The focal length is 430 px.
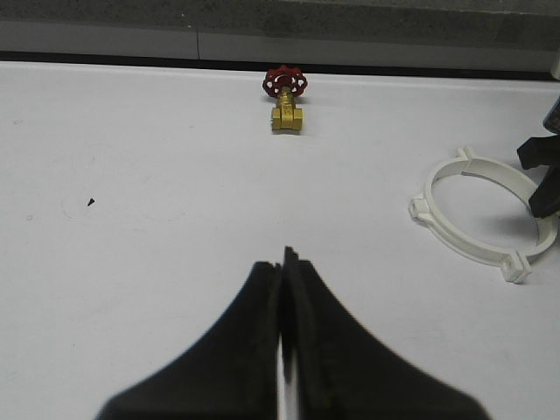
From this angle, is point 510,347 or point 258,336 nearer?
point 258,336

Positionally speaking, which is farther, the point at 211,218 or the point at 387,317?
the point at 211,218

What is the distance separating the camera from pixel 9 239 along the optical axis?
14.50 inches

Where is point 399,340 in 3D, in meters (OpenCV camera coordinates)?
(0.090, 0.114, 0.329)

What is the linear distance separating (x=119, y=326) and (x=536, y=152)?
13.67 inches

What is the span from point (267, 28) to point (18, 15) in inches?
11.45

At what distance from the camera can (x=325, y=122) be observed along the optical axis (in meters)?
0.507

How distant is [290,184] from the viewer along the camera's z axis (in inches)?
17.09

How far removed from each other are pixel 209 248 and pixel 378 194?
0.580ft

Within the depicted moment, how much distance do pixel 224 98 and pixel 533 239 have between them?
36.4 cm

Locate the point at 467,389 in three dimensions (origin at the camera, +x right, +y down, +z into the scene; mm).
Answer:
(133, 142, 307)

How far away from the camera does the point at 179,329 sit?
323 mm

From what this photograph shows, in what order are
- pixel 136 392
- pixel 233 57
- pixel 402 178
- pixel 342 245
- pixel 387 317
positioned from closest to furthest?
pixel 136 392 < pixel 387 317 < pixel 342 245 < pixel 402 178 < pixel 233 57

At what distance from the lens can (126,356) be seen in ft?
1.009

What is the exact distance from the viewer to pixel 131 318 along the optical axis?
32.7cm

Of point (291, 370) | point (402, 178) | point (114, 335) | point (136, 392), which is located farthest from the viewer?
point (402, 178)

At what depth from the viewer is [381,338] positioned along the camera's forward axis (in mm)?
329

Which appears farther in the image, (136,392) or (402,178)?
(402,178)

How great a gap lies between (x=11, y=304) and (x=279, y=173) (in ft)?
0.839

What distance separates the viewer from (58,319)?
322 millimetres

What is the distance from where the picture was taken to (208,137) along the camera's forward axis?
474mm

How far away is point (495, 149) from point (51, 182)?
0.470m

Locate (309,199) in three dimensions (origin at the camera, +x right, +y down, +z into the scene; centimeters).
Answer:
(2.8, 0.9, 42.1)
